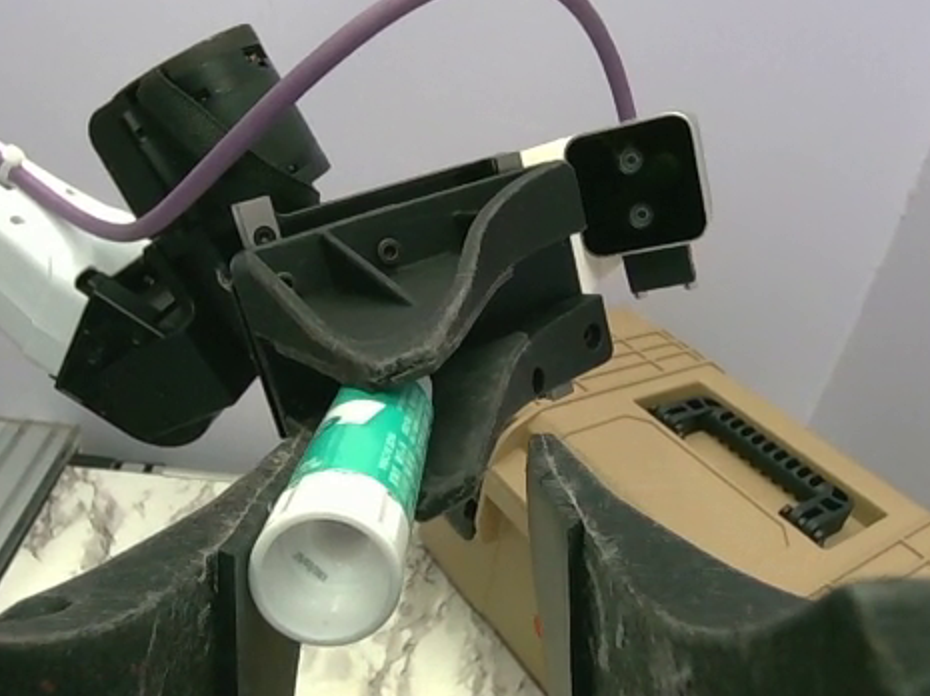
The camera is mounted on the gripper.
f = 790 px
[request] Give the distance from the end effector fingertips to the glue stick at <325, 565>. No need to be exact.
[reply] It measures 5 cm.
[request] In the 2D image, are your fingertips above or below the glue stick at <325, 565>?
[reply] The fingertips appear above the glue stick at <325, 565> in the 2D image.
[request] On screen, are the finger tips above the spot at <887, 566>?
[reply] Yes.
